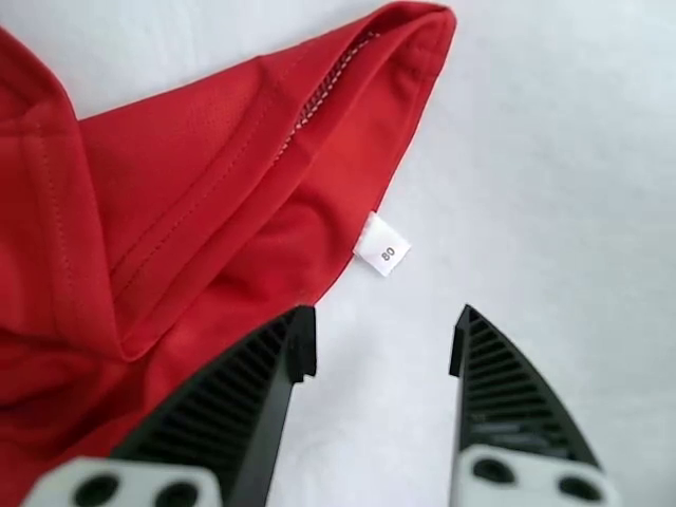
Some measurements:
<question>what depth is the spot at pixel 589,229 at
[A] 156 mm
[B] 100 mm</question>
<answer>A</answer>
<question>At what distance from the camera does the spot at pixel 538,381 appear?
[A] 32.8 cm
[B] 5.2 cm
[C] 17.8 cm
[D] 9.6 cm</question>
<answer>D</answer>
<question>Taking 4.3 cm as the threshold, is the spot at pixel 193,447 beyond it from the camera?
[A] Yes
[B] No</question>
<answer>A</answer>
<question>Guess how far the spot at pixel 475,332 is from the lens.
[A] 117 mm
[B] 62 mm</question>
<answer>A</answer>
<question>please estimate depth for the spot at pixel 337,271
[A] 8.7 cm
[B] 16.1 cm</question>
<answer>B</answer>
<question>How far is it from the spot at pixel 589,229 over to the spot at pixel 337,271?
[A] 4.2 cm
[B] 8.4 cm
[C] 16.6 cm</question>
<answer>B</answer>
